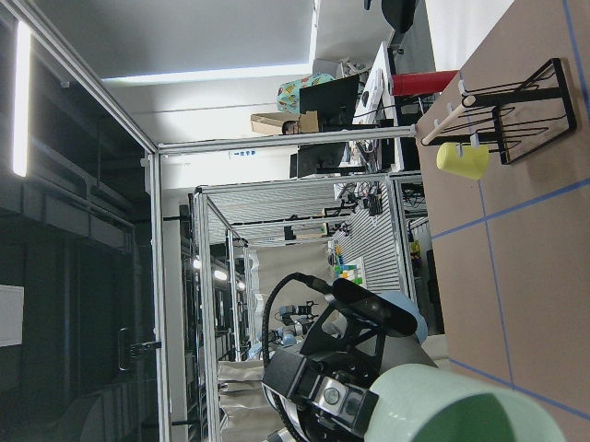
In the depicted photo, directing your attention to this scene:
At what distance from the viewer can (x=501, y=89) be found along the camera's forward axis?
3.053 feet

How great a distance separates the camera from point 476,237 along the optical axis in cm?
111.6

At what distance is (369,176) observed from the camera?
6.983 feet

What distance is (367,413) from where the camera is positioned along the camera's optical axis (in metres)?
0.218

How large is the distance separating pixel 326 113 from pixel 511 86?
1.489 meters

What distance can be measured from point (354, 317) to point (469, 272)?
89.0 cm

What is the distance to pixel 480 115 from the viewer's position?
103.4cm

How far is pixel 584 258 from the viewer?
2.356 ft

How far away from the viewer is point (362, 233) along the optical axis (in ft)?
9.290

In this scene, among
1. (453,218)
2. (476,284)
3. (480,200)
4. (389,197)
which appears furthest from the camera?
(389,197)

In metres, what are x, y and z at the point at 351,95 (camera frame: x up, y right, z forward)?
(0.661, 0.299, 2.259)

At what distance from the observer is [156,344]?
136.4 cm

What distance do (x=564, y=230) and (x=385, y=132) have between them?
32.33 inches

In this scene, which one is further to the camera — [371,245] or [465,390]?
[371,245]

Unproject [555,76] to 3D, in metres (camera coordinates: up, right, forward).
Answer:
(0.248, 0.452, 0.736)

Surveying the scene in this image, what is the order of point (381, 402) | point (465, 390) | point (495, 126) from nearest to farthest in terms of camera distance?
point (465, 390), point (381, 402), point (495, 126)

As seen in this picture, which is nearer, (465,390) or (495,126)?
(465,390)

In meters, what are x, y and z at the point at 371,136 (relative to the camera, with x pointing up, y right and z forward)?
(0.292, 0.267, 1.498)

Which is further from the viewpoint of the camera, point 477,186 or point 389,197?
point 389,197

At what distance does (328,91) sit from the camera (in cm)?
223.9

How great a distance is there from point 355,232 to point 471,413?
2.872m

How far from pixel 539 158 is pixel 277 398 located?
748mm

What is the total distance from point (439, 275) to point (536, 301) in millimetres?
542
